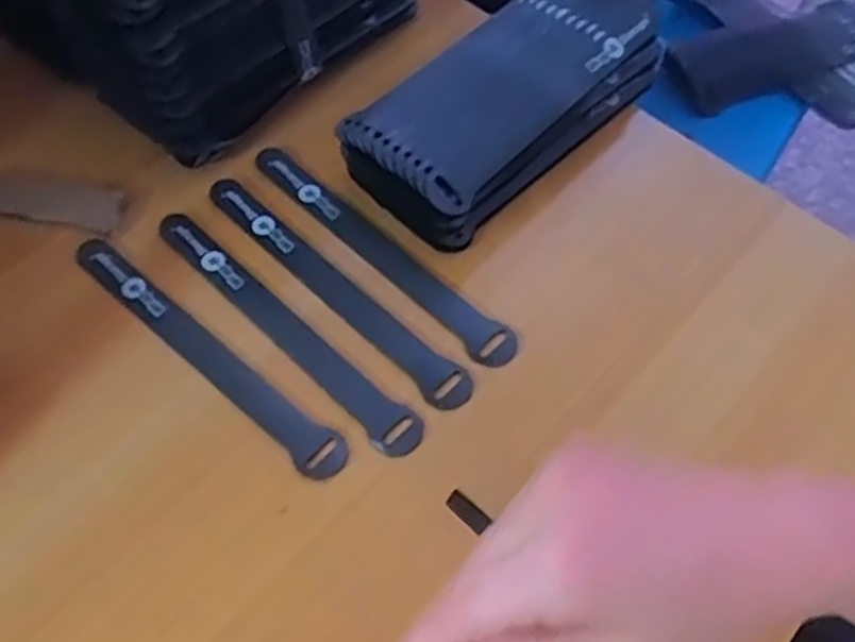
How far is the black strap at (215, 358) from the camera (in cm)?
42.7
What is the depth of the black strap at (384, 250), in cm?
45.7
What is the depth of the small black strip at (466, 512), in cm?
38.4
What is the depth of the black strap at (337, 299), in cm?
44.6
